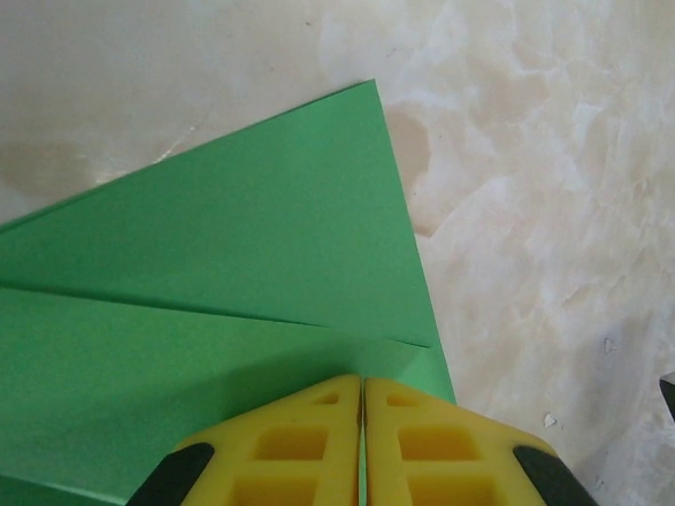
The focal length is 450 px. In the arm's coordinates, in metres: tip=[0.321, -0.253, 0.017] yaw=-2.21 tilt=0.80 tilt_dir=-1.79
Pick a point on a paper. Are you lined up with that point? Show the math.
Paper: at (240, 273)
Where the gripper would land, going straight down: (352, 393)
Error right in the image ~ -0.025 m
Error up in the image ~ 0.030 m
Image right, in the arm's axes = (cos(yaw), sin(yaw)) = (cos(-2.21), sin(-2.21)) = (-0.597, -0.803)
Image up, in the arm's axes = (-sin(yaw), cos(yaw)) = (0.803, -0.597)
Move = error right * image right + error up * image up = -0.025 * (-0.597, -0.803) + 0.030 * (0.803, -0.597) = (0.039, 0.002) m
Target = tip + move = (0.321, -0.253) + (0.039, 0.002) = (0.360, -0.251) m
Distance to move = sqrt(0.039**2 + 0.002**2) = 0.039 m
Lined up (within 0.02 m)? 0.039 >= 0.02, so no
